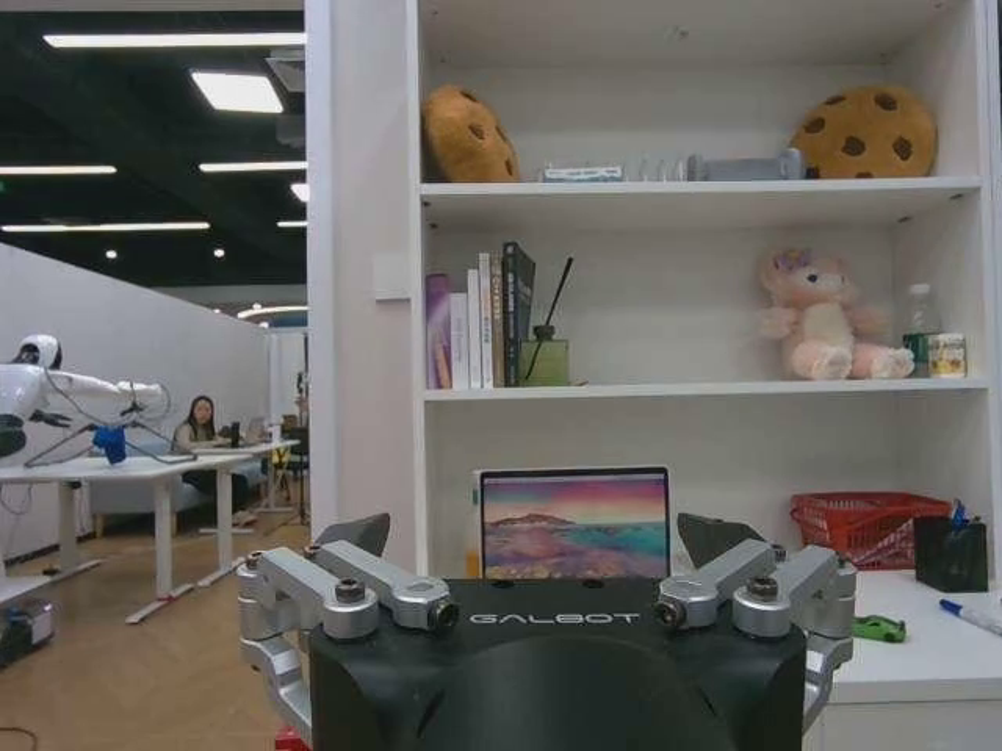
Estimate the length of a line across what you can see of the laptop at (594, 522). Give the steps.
Actual size ≈ 29.3 cm
Endpoints: (481, 522), (667, 522)
Size in the image = 667 - 481 = 186 px
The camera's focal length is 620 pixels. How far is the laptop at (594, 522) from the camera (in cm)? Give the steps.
Depth = focal length * actual size / size in the image = 620 * 29.3 / 186 = 97.7 cm
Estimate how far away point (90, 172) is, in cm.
589.9
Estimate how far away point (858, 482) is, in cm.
127.2
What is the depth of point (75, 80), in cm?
453.3
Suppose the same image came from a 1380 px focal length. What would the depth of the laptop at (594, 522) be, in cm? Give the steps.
Depth = focal length * actual size / size in the image = 1380 * 29.3 / 186 = 217.4 cm
